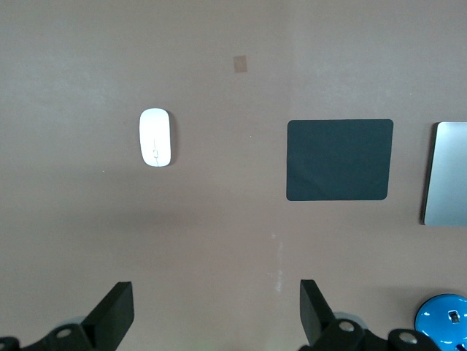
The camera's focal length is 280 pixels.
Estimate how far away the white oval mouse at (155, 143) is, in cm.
54.6
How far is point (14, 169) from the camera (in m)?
0.578
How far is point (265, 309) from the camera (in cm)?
63.9
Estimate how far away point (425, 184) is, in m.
0.573
